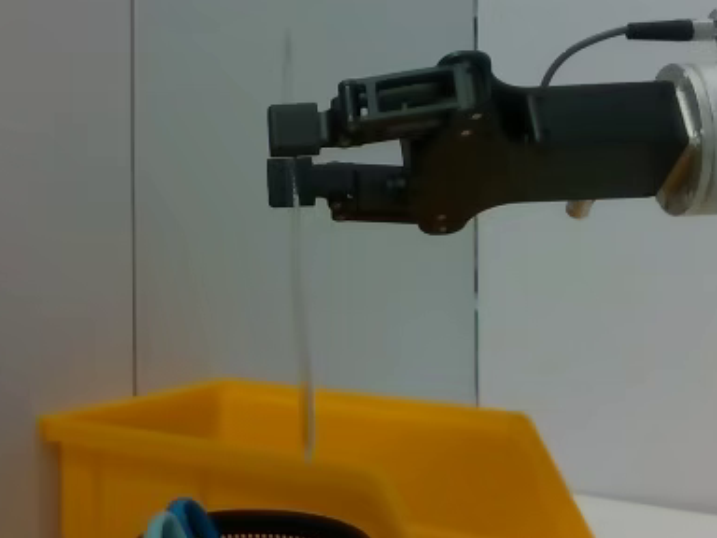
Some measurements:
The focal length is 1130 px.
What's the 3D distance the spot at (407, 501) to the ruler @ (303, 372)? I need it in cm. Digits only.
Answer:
16.2
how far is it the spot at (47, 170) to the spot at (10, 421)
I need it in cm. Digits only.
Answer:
11.6
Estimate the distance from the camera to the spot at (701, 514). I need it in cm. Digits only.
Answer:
84.2
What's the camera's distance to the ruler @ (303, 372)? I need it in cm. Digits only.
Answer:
71.3
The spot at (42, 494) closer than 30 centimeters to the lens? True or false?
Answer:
false
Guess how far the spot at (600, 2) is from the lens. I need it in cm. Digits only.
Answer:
86.3
